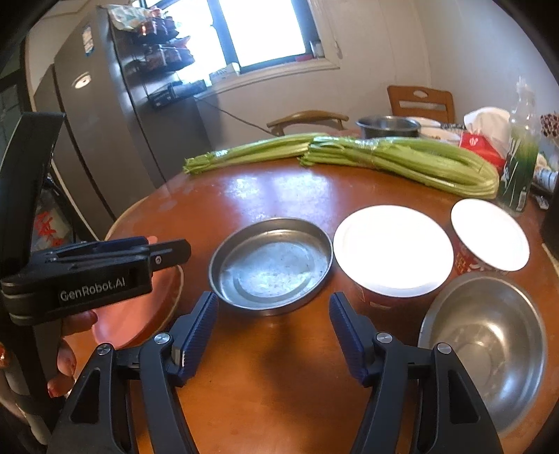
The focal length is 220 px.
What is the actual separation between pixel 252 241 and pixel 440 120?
49.29 inches

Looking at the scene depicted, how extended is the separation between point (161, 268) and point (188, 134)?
122.4 cm

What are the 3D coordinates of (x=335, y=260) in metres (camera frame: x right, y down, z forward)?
(0.066, 0.024, 0.232)

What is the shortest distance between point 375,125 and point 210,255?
1.629ft

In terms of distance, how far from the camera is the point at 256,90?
1100 mm

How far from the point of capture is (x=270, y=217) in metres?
0.328

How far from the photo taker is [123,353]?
0.063 meters

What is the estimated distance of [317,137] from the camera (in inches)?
17.54

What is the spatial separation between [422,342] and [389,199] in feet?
0.799

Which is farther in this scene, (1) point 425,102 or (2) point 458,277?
(1) point 425,102

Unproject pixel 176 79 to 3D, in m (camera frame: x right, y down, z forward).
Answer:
(-0.584, -0.931, 0.906)

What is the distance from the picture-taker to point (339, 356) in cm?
15.4

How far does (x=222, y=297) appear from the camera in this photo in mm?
201

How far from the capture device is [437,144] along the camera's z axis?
26.6 cm

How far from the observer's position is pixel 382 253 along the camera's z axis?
0.173 meters

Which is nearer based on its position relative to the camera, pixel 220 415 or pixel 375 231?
pixel 220 415

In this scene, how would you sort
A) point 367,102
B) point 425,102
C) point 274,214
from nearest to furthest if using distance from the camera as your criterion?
point 274,214 → point 425,102 → point 367,102

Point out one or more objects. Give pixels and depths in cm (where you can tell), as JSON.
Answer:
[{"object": "pink plates", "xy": [147, 307], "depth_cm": 19.1}, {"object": "metal pan", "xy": [270, 265], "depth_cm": 25.0}, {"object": "fridge", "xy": [105, 122]}, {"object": "steel bowl", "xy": [486, 345]}]
